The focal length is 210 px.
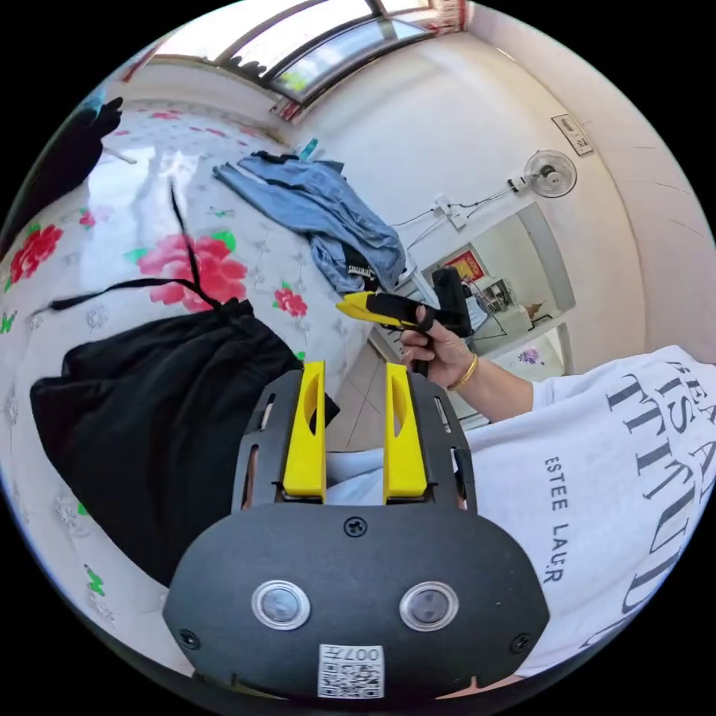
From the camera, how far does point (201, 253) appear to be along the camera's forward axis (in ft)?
0.892

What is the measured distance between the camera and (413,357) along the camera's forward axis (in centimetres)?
26.4

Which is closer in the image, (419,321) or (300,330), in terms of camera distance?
(419,321)

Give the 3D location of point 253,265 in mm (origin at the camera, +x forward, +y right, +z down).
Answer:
(355, -211, -191)

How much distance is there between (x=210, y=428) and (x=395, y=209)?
1768 millimetres

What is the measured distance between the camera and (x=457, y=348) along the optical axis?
25.9cm

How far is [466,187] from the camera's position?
43.16 inches

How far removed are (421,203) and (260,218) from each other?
137.4 centimetres

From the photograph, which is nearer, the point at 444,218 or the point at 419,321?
the point at 419,321

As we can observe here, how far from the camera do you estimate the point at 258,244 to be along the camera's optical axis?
0.392 metres

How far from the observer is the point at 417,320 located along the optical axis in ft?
0.776

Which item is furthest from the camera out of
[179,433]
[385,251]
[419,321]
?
[385,251]

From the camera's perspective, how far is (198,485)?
0.147m

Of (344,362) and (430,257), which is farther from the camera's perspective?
(430,257)

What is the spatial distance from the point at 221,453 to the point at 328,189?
93.8 cm

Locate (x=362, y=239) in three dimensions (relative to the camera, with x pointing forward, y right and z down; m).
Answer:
(0.746, 0.005, -0.487)

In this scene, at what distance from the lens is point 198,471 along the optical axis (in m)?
0.153

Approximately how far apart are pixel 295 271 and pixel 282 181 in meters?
0.497

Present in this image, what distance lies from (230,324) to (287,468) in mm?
244

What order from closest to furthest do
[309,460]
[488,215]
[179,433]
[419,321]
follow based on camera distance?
[309,460] < [179,433] < [419,321] < [488,215]

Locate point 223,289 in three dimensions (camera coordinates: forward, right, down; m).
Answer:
(0.286, -0.222, -0.119)

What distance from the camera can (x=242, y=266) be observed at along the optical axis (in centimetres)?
33.2
